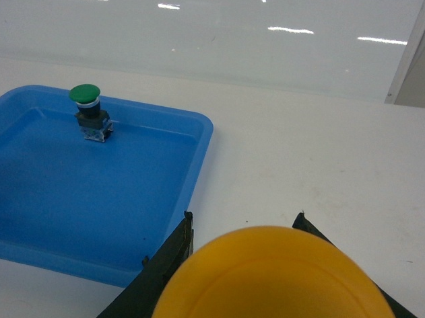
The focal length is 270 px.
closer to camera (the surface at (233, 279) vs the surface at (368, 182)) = The surface at (233, 279).
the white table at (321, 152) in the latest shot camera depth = 41.0 cm.
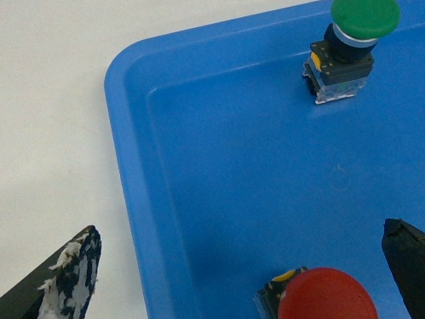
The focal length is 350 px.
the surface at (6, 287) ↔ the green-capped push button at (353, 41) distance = 24.9 cm.
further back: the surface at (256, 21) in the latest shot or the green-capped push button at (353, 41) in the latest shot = The surface at (256, 21) in the latest shot.
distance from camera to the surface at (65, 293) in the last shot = 8.0 cm.
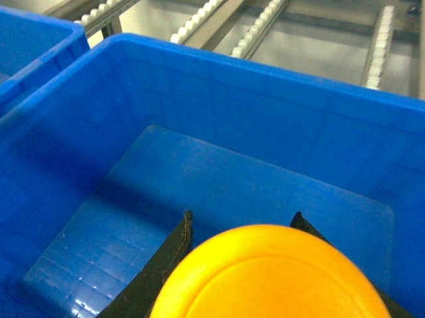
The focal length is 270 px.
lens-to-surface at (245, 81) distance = 29.3 cm.
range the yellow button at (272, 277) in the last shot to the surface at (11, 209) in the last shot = 32.3 cm.
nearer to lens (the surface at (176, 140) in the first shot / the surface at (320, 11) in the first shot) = The surface at (176, 140) in the first shot.
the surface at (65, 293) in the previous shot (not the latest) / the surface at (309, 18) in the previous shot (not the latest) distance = 24.0 cm.
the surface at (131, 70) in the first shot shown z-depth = 57.2 cm.
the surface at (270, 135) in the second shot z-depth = 24.2 cm.
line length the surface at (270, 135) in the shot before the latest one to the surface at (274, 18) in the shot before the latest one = 8.6 cm.
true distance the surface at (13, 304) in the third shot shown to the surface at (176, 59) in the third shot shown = 33.0 cm.
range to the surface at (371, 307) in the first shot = 6.0 cm.
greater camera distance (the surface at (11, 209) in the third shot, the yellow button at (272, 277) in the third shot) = The surface at (11, 209) in the third shot.
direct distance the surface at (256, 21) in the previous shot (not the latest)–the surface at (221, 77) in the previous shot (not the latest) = 4.7 cm.
